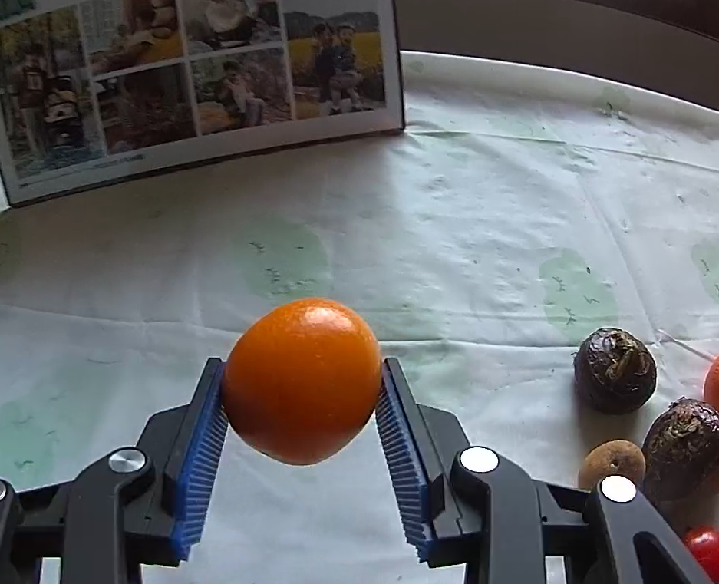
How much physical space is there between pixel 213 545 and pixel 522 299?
0.577 feet

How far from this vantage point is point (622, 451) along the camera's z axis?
148 mm

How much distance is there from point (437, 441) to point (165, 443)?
0.171ft

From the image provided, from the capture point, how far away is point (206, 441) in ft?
0.290

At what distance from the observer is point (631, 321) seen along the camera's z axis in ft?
0.714

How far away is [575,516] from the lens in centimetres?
7.1

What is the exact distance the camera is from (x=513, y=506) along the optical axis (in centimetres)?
6.8

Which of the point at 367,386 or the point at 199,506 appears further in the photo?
the point at 367,386

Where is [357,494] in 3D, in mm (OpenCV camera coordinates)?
(1, 72, 158)

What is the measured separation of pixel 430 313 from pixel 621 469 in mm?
112

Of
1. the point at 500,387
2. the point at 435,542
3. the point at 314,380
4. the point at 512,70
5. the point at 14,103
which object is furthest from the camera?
the point at 512,70

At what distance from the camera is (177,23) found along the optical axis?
24.8cm

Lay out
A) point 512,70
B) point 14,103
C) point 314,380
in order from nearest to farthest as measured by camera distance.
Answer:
1. point 314,380
2. point 14,103
3. point 512,70

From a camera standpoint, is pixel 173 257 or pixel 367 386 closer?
pixel 367 386

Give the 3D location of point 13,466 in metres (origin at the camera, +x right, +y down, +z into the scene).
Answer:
(-0.138, 0.076, 0.146)

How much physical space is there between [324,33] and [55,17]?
18.2 centimetres

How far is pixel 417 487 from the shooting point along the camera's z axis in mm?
78

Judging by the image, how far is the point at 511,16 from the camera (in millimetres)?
593

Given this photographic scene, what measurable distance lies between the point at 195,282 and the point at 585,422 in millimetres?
193

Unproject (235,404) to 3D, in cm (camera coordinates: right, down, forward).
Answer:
(-2.8, 2.6, 10.2)

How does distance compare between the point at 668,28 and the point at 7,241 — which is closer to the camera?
the point at 7,241

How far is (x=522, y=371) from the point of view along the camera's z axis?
198 mm

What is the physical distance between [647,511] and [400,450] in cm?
5.0
